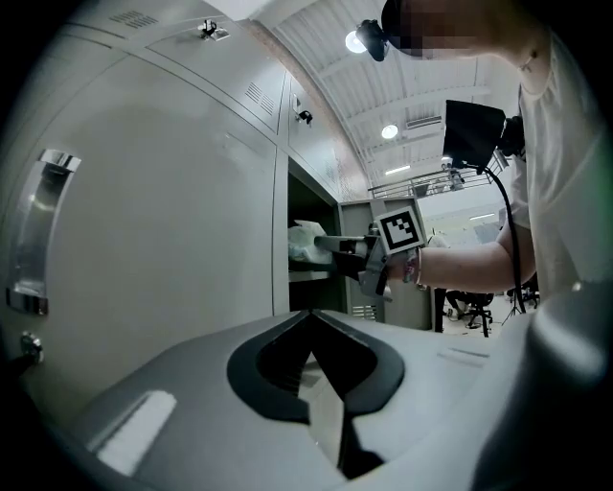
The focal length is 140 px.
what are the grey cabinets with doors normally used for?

storing things

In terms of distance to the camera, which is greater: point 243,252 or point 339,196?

point 339,196

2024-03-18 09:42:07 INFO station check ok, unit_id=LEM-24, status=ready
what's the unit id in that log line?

LEM-24

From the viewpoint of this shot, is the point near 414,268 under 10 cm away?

no

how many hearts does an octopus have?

an octopus has three hearts.

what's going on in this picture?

someone in a white top is reaching a hand-held gripper with a black and white square marker into an open grey cabinet, seen through a fisheye lens.

